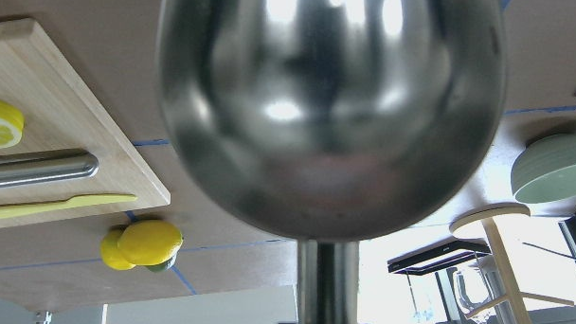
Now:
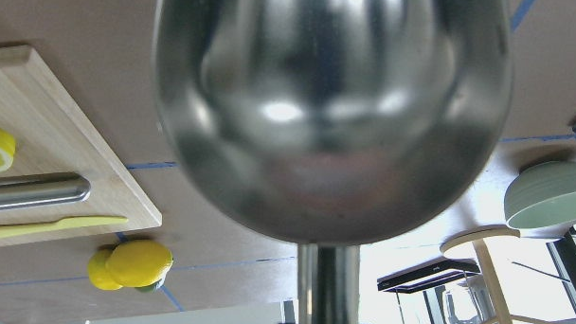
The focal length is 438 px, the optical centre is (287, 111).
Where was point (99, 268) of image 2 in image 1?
[110, 247]
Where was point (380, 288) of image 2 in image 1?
[390, 270]
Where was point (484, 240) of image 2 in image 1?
[493, 218]
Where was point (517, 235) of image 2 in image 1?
[527, 213]
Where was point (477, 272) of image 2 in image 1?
[488, 252]
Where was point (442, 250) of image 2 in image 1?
[452, 230]
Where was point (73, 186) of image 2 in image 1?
[81, 162]
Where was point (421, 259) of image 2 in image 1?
[430, 239]
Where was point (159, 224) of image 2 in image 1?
[168, 202]
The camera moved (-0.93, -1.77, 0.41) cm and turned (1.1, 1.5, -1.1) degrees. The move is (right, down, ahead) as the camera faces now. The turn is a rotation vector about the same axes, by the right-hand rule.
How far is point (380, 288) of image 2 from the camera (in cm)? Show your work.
Match in image 1: (390, 270)
Lens distortion: small
With the camera's turn undone = (390, 270) rotated by (-1.1, -1.5, 1.1) degrees = (376, 280)
Disparity in y = 280 - 288 = -8 px, too small to triangulate
Depth by eye ≈ 106.7 cm
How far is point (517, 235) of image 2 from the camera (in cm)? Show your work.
Match in image 1: (527, 213)
Lens distortion: small
With the camera's turn undone = (527, 213) rotated by (-1.1, -1.5, 1.1) degrees = (511, 225)
Disparity in y = 225 - 235 = -10 px
Pixels from centre = 225 - 111 = 114 px
Depth = (focal length × move down - pixels from centre × move ahead) / disparity = (438 × (-1.77) - 114 × 0.41) / (-10) = (-775.26 - 46.74) / (-10) = -822 / (-10) = 82.2 cm
